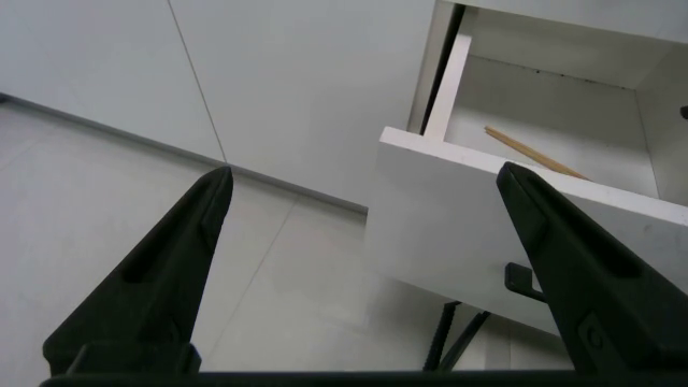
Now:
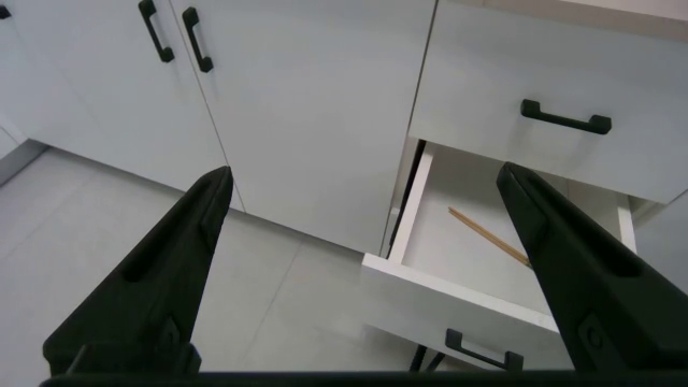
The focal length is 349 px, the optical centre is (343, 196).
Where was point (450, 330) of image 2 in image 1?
[514, 266]
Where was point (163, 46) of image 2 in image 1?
out of view
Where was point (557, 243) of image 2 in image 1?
on the gripper
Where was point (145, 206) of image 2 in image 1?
[112, 163]
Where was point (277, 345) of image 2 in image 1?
[263, 321]
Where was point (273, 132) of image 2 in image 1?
[252, 20]
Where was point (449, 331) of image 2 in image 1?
[512, 267]
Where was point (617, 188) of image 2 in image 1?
out of view
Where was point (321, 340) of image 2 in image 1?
[318, 315]
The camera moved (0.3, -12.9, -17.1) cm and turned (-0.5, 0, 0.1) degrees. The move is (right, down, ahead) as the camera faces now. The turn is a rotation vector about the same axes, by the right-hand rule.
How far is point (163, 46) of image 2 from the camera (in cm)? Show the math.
Same point in image 1: out of view, so can't triangulate
Estimated depth: about 57.6 cm
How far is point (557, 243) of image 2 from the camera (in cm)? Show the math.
Same point in image 1: it moves with the camera, so can't triangulate
Estimated depth: about 9.7 cm
